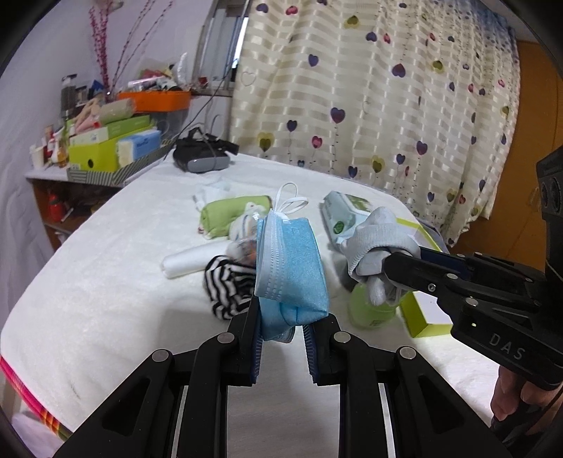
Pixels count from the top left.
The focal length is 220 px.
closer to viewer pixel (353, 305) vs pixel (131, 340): Pixel (131, 340)
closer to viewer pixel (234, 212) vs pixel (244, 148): Pixel (234, 212)
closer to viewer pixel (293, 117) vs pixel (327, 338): Pixel (327, 338)
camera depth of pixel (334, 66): 0.603m
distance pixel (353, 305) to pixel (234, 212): 0.200m
